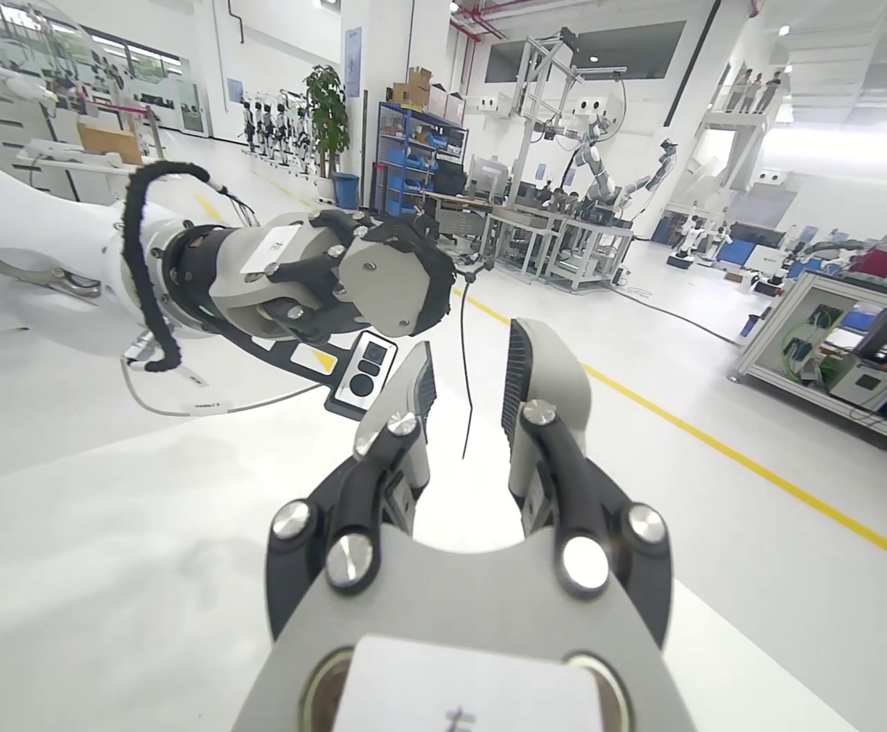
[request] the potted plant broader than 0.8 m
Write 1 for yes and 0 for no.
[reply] 0
